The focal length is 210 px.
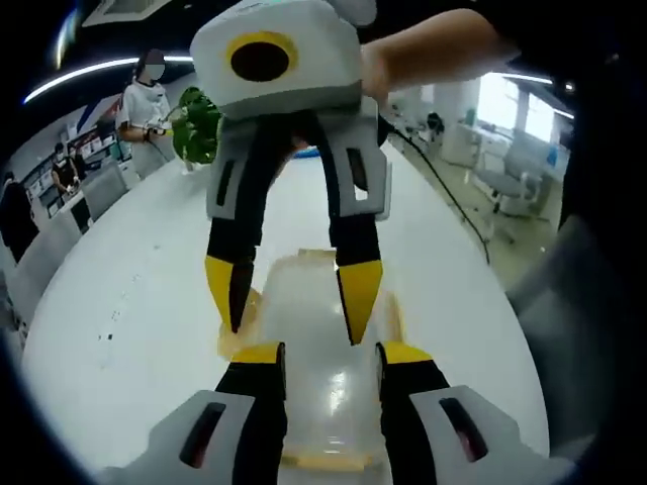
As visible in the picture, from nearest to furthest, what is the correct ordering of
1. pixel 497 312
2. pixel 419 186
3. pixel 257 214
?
pixel 257 214 → pixel 497 312 → pixel 419 186

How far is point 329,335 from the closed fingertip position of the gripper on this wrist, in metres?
0.100

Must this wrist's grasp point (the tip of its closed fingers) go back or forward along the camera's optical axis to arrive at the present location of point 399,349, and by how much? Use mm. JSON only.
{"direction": "back", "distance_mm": 33}

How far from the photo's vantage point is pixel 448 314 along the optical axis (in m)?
0.222

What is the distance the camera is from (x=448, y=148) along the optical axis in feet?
9.310

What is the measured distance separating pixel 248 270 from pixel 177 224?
389mm

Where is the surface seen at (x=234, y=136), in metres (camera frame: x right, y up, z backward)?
(-0.057, 0.062, -0.107)

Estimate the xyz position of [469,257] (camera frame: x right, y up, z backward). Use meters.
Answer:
(0.229, -0.025, -0.299)

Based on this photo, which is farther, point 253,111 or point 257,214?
point 257,214

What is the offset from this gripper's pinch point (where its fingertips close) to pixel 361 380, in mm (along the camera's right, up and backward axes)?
(32, -81, -48)

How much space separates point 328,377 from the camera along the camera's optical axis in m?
0.175

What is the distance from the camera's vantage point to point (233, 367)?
0.078 m

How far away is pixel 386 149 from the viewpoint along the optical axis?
2.533 ft

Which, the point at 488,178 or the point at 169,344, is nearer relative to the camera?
the point at 169,344

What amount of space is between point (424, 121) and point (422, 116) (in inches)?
4.73

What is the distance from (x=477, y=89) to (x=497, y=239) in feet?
10.071

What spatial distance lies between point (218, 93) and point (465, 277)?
0.339m

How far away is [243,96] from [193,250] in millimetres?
321

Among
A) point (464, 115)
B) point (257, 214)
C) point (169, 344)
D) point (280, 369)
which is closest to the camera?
point (280, 369)

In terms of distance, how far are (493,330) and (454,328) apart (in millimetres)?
62

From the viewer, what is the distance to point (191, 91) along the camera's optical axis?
1.376 feet

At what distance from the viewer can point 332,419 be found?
14.1cm

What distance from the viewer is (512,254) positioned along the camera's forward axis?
1.412 m

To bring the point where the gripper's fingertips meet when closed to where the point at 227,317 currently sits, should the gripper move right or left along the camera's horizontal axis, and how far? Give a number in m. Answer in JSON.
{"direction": "left", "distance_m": 0.063}

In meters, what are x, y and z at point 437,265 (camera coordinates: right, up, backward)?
(0.157, -0.034, -0.287)

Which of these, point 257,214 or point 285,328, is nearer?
point 257,214

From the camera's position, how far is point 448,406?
0.147ft
